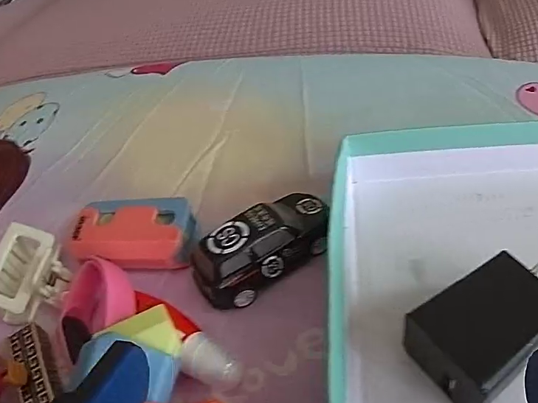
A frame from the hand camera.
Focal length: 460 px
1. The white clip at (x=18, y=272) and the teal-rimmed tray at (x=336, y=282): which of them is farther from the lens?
Looks like the white clip.
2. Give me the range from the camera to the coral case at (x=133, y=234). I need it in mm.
It's roughly 213 millimetres from the lens.
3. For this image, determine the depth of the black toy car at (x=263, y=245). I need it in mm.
Depth: 196 millimetres.
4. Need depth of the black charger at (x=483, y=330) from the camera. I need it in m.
Roughly 0.147 metres from the viewpoint.
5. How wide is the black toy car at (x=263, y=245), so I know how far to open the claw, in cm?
Best guess: 3.5 centimetres.
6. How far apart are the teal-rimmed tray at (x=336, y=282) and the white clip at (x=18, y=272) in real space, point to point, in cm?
Somewhere around 17.4 centimetres.
